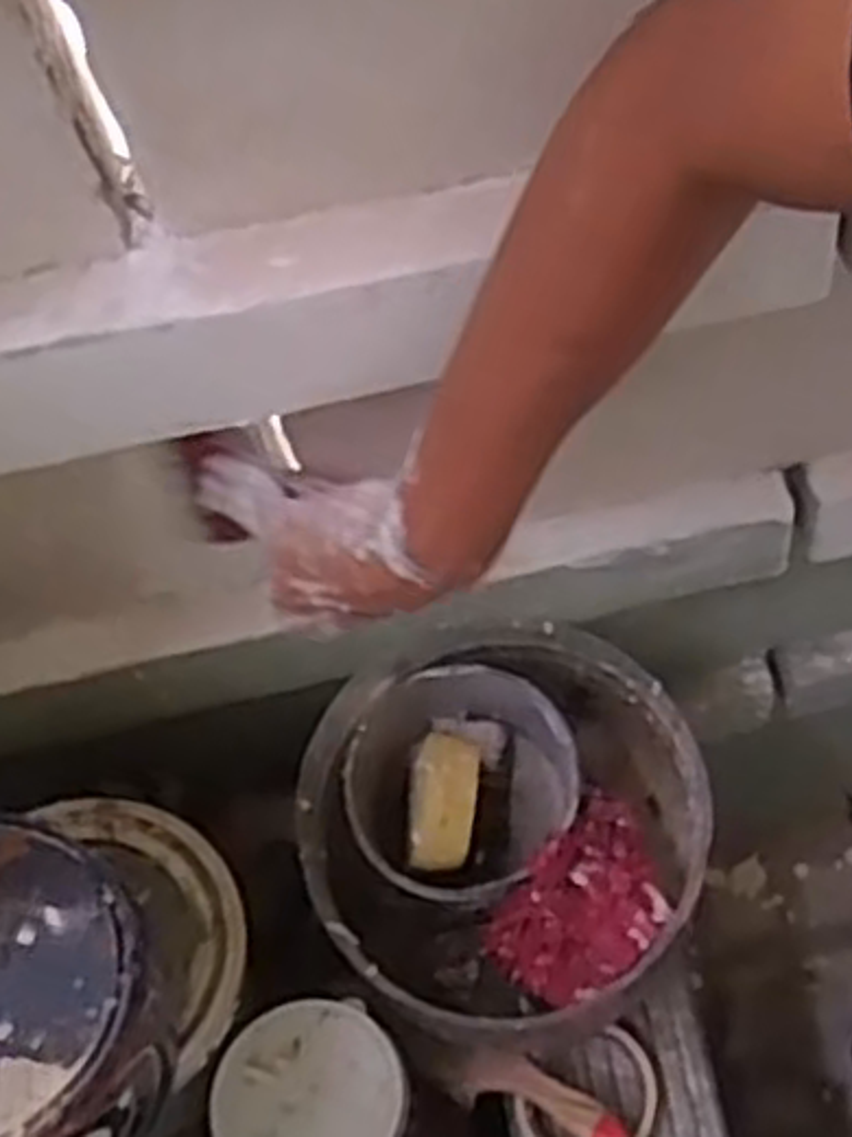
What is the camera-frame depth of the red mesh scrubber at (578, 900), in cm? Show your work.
Edges: (636, 819), (508, 979)
Real size parallel to the image plane ~ 12.8 cm
Apparent size = sqrt((636 - 508)**2 + (979 - 819)**2) = 205 px
Focal length ~ 1350 px
Distance from the camera = focal length * real size / apparent size = 1350 * 12.8 / 205 = 84.3 cm
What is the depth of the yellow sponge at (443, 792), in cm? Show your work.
Edges: (449, 731), (435, 873)
Real size parallel to the image plane ~ 8.8 cm
Apparent size = sqrt((449 - 435)**2 + (873 - 731)**2) = 143 px
Distance from the camera = focal length * real size / apparent size = 1350 * 8.8 / 143 = 83.1 cm
